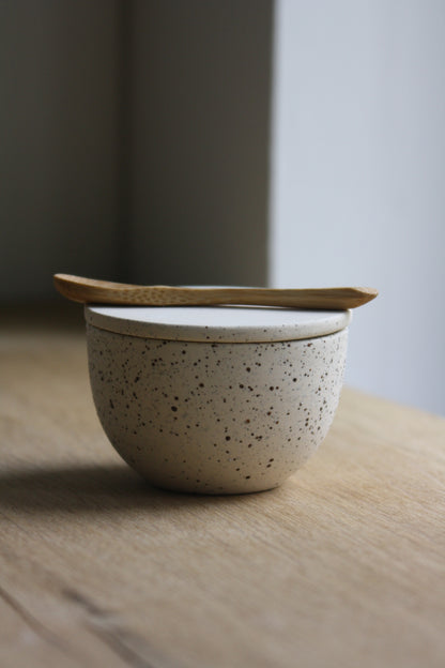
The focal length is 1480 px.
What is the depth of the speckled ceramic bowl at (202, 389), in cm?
48.5
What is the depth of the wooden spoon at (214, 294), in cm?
50.9
